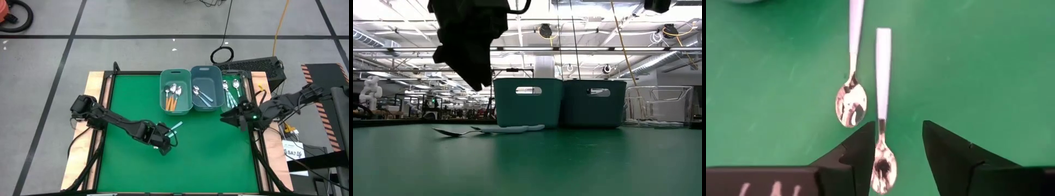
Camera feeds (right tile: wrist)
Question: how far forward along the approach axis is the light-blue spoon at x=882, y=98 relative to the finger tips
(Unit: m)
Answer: 0.068 m

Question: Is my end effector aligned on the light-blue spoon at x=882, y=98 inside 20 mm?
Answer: yes

